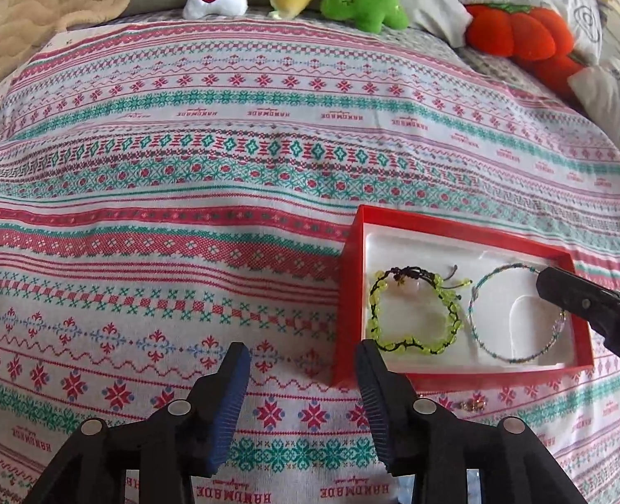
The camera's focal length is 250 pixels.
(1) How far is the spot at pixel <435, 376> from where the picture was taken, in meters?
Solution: Roughly 0.120 m.
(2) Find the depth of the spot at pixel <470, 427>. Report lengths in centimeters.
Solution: Estimated at 6.5 cm.
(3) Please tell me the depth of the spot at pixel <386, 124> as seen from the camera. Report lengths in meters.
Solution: Close to 0.261 m.
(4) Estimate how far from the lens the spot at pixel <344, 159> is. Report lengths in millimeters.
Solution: Depth: 226 mm.
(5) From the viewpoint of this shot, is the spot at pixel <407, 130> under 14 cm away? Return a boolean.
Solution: false
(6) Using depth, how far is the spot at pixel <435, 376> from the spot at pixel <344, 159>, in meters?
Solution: roughly 0.169 m
